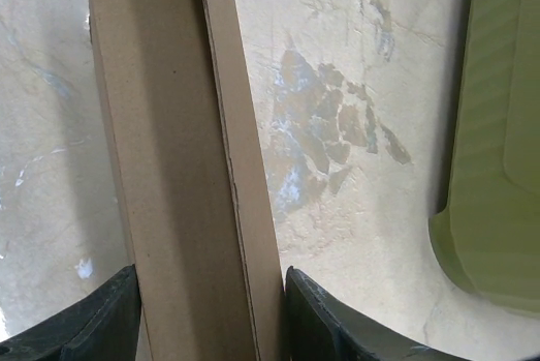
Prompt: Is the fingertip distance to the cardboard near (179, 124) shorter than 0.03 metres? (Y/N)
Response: N

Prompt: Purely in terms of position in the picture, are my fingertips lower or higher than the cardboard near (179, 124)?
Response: lower

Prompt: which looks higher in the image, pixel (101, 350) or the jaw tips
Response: the jaw tips

